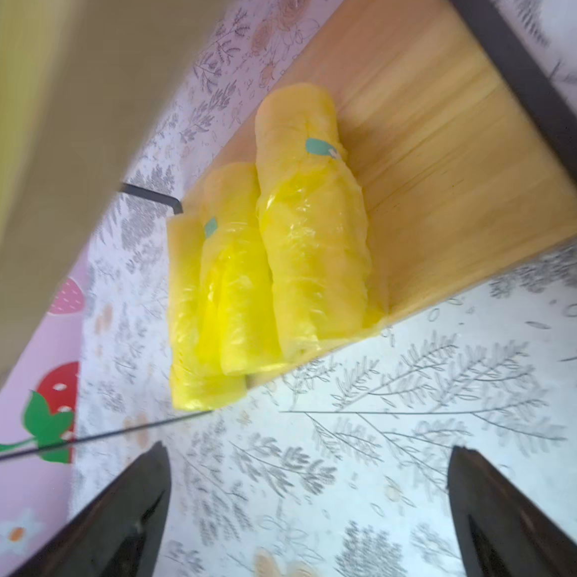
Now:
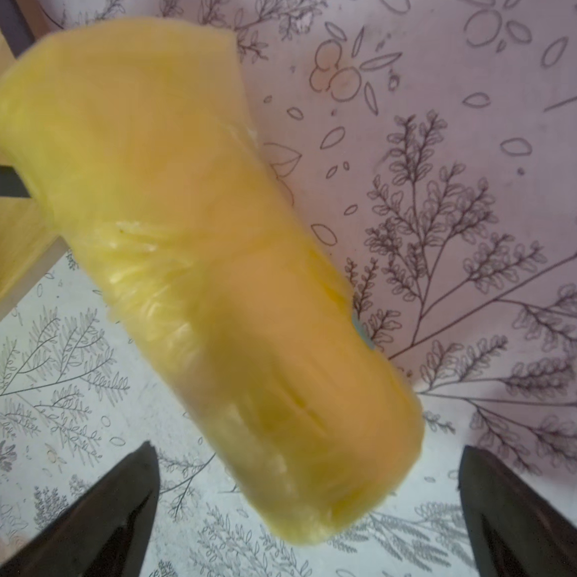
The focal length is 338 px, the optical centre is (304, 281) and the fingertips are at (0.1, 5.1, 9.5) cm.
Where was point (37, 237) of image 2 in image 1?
[492, 257]
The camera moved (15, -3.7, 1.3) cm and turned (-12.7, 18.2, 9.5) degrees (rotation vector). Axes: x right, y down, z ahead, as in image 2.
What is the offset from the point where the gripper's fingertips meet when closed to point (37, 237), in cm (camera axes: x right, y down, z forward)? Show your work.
In image 1: (492, 257)
Lens distortion: small
With the camera's turn undone = (492, 257) rotated by (12.7, -18.2, -9.5) degrees = (363, 165)
Shift in x = 363 - 37 = 326 px
Pixels from centre = 363 - 304 = 59 px
Depth = (focal length * move right - pixels from centre * move ahead) / shift = (338 * 15 - 59 * 1.3) / 326 = (5070 - 76.7) / 326 = 4993.3 / 326 = 15.3 cm
Right of the camera = (x - centre x) * depth / focal length = (37 - 304) * 15.3 / 338 = -12.1 cm
Down from the camera = (y - centre y) * depth / focal length = (237 - 281) * 15.3 / 338 = -2.0 cm
From the fingertips = (right, down, depth) - fingertips = (-12.1, -2.0, 15.3) - (0.1, 5.1, 9.5) = (-12.2, -7.1, 5.8) cm
Would the fingertips close on that exact spot? no
